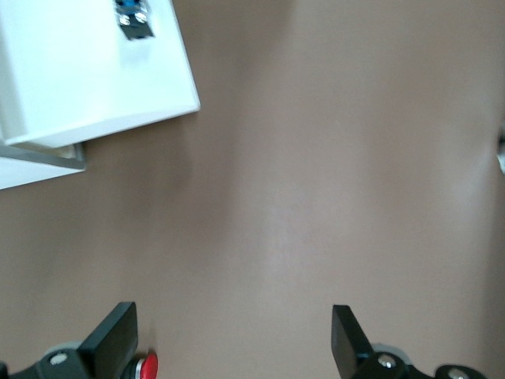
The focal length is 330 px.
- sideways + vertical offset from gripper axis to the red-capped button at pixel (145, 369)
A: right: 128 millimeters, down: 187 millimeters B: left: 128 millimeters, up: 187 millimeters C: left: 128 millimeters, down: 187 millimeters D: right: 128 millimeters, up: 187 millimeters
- C
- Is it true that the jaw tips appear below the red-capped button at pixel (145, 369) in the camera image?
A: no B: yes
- A
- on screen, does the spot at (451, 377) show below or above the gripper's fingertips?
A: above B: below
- B
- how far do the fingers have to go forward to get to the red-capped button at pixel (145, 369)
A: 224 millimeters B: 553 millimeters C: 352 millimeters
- A
